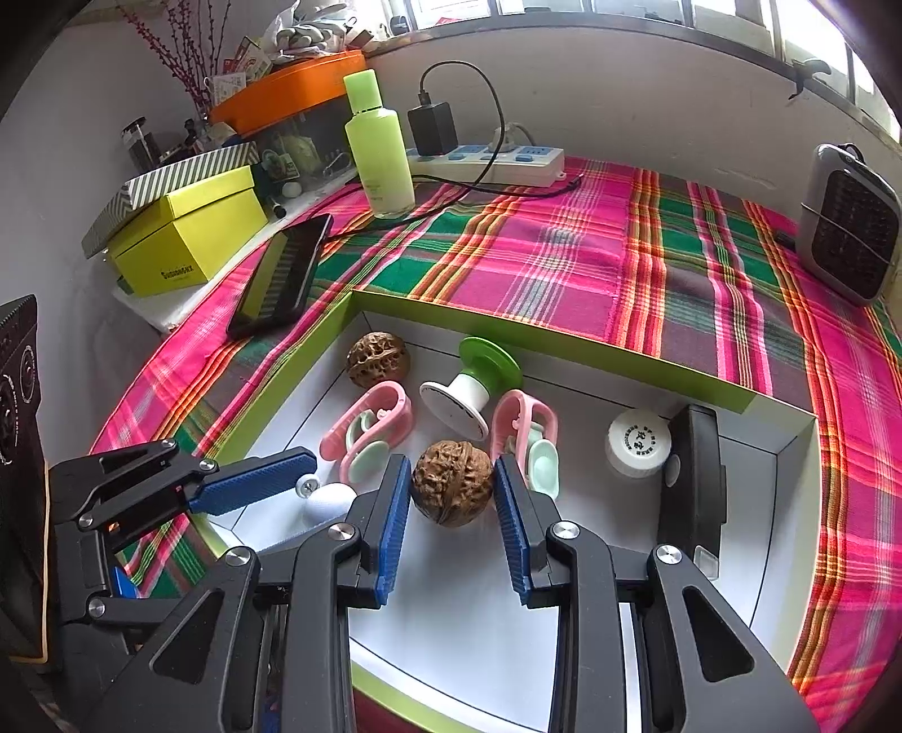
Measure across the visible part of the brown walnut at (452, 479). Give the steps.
Real span ≈ 3.0 cm
Edges: (450, 527), (454, 440)
Apparent span = √((454 - 450)² + (527 - 440)²) = 87 px
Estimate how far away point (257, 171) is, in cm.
44.0
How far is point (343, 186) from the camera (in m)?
0.442
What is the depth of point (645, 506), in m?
0.117
